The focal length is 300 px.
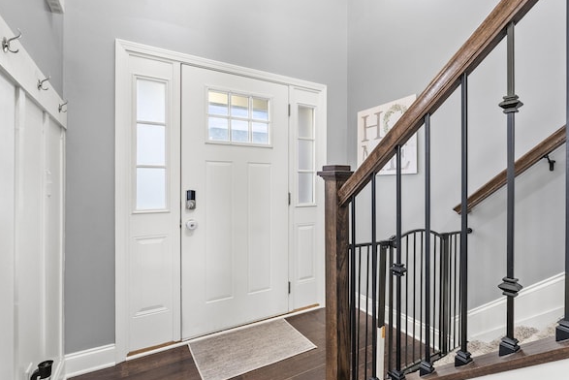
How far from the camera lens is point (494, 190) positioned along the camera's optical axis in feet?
6.18

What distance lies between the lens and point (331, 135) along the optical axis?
3075mm

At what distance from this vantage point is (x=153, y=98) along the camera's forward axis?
2.24m

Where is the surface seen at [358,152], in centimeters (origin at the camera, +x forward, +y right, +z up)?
(298, 73, 37)

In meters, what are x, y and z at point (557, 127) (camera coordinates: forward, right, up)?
(1.70, 1.53, 0.35)

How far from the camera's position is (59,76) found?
185cm

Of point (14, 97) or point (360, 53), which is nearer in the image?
point (14, 97)

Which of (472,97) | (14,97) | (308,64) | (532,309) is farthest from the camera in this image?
(308,64)

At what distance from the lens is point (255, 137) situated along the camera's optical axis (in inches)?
105

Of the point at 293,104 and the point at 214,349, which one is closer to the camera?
the point at 214,349

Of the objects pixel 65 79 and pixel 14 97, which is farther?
pixel 65 79

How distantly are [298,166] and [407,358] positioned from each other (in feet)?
5.80

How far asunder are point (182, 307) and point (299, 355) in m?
0.95

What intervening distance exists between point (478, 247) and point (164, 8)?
2.80 m

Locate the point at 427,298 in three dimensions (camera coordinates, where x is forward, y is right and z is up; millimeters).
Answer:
(941, 445, -335)

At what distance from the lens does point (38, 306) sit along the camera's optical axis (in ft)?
4.51

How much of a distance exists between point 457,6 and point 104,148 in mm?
2670

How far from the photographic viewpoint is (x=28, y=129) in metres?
1.25

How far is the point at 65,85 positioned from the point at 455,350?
3.04 meters

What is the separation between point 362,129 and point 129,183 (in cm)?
207

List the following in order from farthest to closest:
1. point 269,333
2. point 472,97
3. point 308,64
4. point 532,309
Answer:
point 308,64
point 269,333
point 472,97
point 532,309

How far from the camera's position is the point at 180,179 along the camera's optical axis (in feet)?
7.60

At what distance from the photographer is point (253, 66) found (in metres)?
2.65
